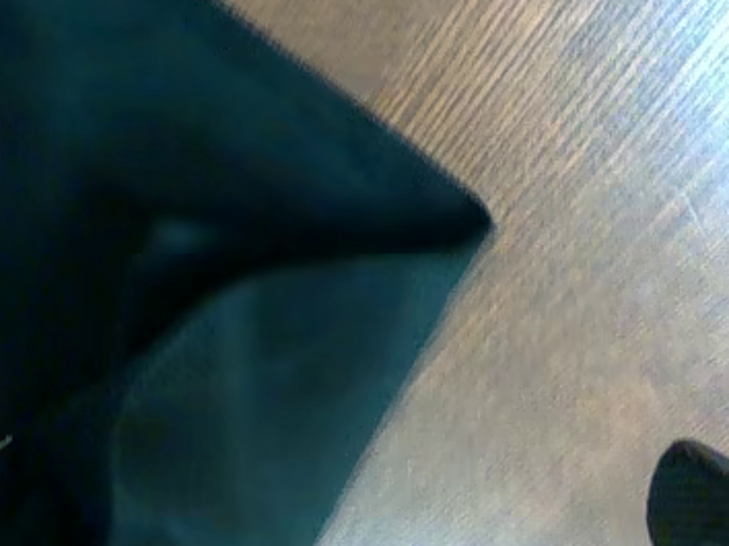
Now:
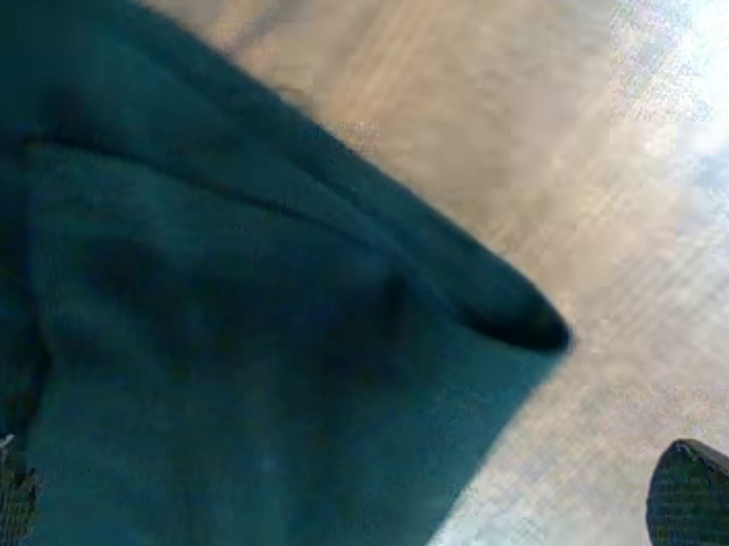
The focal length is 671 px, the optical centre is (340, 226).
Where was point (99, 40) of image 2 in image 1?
out of view
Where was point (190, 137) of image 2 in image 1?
[111, 16]
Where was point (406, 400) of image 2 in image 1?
[316, 275]
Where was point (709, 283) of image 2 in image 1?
[585, 152]
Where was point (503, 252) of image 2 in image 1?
[400, 125]
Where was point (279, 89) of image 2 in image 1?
out of view
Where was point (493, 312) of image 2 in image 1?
[392, 184]
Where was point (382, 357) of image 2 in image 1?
[292, 232]
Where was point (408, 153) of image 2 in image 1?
[312, 30]
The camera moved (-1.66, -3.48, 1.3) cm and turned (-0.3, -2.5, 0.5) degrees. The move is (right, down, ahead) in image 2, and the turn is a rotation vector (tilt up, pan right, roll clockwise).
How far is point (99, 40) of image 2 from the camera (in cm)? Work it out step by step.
Match in image 1: out of view, so can't triangulate
Depth by eye ≈ 16.6 cm
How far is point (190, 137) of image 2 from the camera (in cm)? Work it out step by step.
Match in image 1: (111, 16)
Lens distortion: small
Without the rotation = (111, 16) rotated by (0.3, 2.5, -0.5) degrees = (141, 17)
Shift in y = 17 - 137 = -120 px
Pixels from centre = 17 - 226 = -209 px
Depth = (focal length * move down - pixels from centre * move ahead) / shift = (671 * (-3.48) - (-209) * 1.3) / (-120) = (-2335.08 - (-271.7)) / (-120) = -2063.38 / (-120) = 17.2 cm
